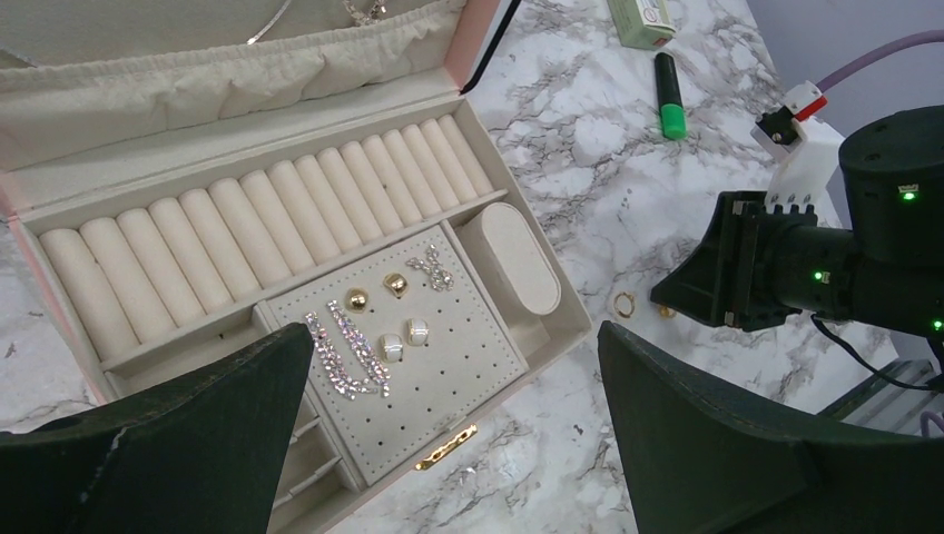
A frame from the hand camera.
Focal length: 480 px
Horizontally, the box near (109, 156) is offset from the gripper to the left.
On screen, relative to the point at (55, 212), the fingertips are lower.
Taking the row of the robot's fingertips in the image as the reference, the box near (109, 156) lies above it.
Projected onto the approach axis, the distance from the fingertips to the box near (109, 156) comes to 9 cm.
